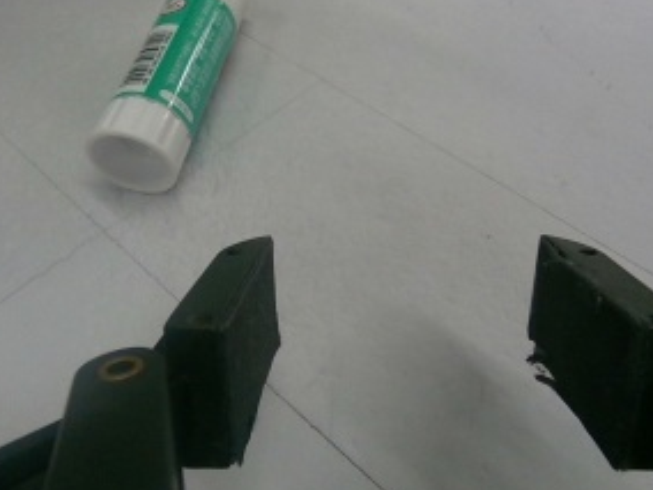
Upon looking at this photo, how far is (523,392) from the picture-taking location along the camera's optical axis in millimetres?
120

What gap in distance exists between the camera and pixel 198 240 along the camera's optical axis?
0.477ft

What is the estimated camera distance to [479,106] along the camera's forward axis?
176 mm

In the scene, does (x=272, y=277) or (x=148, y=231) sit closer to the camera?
(x=272, y=277)

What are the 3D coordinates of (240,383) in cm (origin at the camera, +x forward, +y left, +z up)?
(7.6, 1.3, -2.1)

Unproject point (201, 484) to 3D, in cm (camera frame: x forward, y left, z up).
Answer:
(11.0, 2.7, -5.2)

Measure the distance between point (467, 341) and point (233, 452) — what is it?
7.4cm

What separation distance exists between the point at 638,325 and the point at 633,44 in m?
0.184

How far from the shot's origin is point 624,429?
0.069 metres

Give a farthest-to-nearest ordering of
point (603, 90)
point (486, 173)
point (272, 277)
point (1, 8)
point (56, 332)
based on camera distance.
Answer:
point (1, 8) > point (603, 90) > point (486, 173) > point (56, 332) > point (272, 277)

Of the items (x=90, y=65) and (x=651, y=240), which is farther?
(x=90, y=65)

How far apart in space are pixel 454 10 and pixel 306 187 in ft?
0.383

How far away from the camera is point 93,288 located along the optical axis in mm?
138

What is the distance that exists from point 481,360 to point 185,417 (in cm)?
7.9

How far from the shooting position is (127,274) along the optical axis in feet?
0.459

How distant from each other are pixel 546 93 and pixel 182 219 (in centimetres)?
13.7

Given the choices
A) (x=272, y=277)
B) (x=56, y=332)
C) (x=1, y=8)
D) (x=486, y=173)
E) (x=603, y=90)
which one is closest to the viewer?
(x=272, y=277)

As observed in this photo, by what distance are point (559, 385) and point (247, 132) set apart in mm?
125

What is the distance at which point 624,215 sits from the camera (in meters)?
0.150

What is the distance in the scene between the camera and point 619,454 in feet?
0.231

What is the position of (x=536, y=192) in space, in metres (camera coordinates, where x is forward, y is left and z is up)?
(0.155, -0.067, 0.017)

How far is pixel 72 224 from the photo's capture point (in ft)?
0.491
